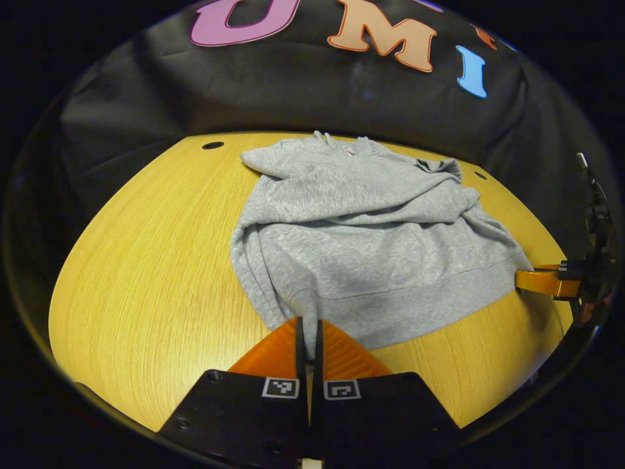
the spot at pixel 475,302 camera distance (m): 0.15
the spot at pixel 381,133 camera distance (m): 0.51
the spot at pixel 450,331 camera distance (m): 0.13
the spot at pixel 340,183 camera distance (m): 0.22
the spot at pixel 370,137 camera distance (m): 0.52
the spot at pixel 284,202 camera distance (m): 0.21
